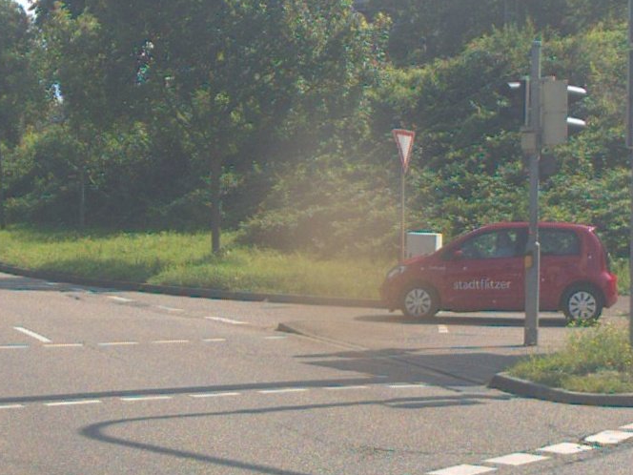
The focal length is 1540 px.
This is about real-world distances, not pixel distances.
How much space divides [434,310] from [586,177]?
464 inches

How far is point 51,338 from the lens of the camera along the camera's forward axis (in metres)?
18.2

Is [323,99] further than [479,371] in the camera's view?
Yes

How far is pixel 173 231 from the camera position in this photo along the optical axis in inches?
1747

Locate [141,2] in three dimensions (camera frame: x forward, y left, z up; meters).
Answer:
(34.31, 3.94, 5.04)

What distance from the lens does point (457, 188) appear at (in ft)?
116

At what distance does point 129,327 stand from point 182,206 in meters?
27.6

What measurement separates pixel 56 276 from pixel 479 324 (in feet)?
48.8

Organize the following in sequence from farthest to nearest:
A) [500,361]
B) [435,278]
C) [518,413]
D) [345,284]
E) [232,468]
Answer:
[345,284] > [435,278] > [500,361] > [518,413] > [232,468]

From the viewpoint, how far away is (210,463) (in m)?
9.64

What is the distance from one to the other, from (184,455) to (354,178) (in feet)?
95.8

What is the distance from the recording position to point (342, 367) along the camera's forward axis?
51.4 ft

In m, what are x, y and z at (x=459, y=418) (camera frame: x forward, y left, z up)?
(11.83, -1.07, -1.30)

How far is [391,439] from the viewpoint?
10902mm

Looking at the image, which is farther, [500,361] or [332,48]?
[332,48]

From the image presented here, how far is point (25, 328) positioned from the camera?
63.8ft

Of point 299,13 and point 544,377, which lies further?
point 299,13

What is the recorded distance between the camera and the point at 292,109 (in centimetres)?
3476

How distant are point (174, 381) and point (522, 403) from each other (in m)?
3.23

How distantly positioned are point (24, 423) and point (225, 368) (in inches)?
174

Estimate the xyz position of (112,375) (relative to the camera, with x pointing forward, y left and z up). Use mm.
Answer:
(14578, 1946, -1253)

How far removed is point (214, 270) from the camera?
1201 inches

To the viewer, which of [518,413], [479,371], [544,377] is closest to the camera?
[518,413]
